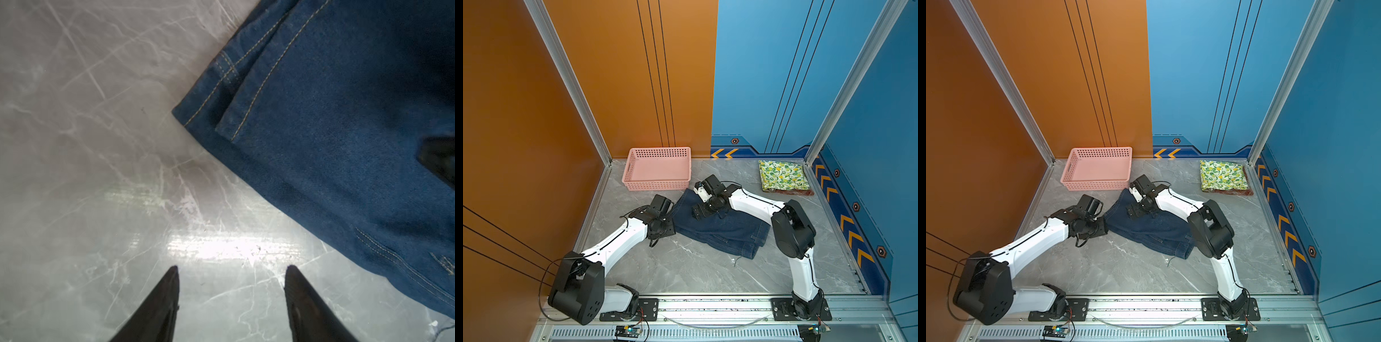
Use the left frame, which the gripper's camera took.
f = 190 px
> State the distance between the gripper fingertips and the denim at <351, 133>. Use cm.
12.7
